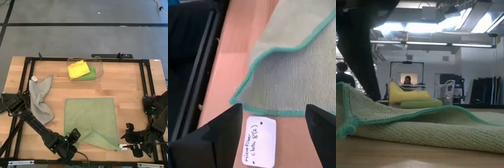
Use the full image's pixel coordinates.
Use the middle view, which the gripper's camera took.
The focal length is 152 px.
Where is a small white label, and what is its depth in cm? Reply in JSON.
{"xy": [259, 141], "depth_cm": 16.5}
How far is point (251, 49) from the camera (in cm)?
21.2
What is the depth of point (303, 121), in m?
0.163
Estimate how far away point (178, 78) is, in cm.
45.3
